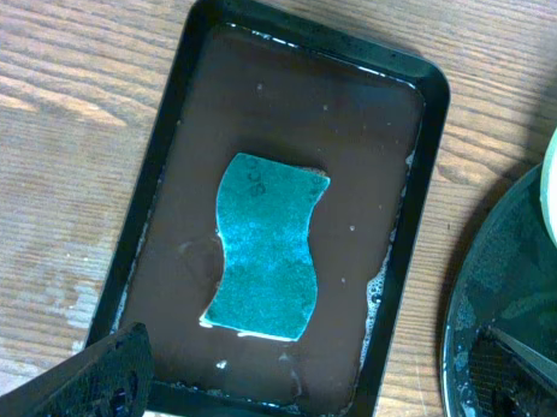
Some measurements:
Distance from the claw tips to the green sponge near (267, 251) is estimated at 0.189 m.
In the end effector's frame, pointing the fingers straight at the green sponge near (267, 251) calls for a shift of 0.031 m left and 0.080 m down.
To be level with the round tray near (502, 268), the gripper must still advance 0.186 m.
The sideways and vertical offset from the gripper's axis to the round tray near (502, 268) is 0.152 m right and 0.107 m down.
